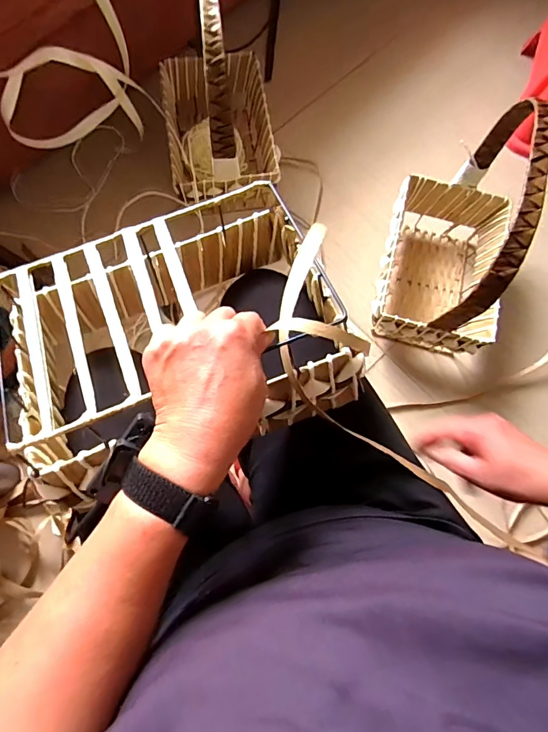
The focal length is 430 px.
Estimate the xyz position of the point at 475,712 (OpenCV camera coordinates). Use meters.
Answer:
(0.089, 0.154, 0.196)

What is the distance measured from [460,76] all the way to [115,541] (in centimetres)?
138.1

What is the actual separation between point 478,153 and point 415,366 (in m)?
0.458

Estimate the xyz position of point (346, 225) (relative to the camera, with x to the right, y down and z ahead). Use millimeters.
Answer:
(178, -349, 1053)

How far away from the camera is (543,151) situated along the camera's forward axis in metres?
0.628

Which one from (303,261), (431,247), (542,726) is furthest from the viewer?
(431,247)

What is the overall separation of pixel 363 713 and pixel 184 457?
0.153m

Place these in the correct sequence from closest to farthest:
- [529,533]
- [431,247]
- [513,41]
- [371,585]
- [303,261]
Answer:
[371,585]
[303,261]
[529,533]
[431,247]
[513,41]

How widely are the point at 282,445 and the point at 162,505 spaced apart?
9.13 inches

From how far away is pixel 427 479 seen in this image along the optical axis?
18.85 inches

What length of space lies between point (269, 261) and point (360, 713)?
47.3 cm

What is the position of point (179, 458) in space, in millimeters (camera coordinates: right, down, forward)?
(-58, 56, 260)

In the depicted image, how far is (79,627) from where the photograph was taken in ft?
0.774

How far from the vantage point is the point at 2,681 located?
0.231 meters

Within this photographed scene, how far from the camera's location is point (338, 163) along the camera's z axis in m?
1.135

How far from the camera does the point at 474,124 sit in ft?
3.533

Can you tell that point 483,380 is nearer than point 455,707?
No

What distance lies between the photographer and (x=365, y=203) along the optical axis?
42.21 inches

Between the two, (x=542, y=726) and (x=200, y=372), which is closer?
(x=542, y=726)

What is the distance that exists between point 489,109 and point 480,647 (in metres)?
1.237

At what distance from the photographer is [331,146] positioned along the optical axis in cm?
114.5

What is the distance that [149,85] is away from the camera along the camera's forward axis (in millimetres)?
1239

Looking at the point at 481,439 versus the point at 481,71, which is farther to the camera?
the point at 481,71
